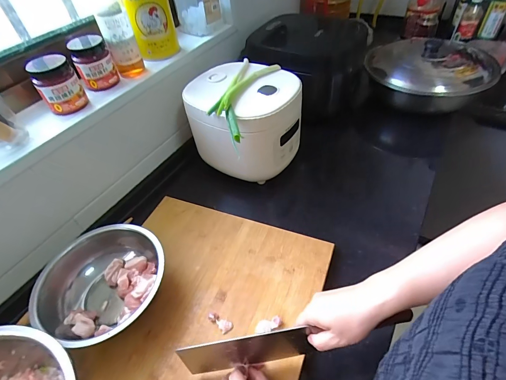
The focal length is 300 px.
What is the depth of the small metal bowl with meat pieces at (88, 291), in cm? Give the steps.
Endpoints: (37, 329), (151, 231)
Actual size ~ 25.5 cm
Size in the image = sqrt((151 - 37)**2 + (329 - 231)**2) = 150 px
Distance from the camera = focal length * actual size / size in the image = 300 * 25.5 / 150 = 51.0 cm
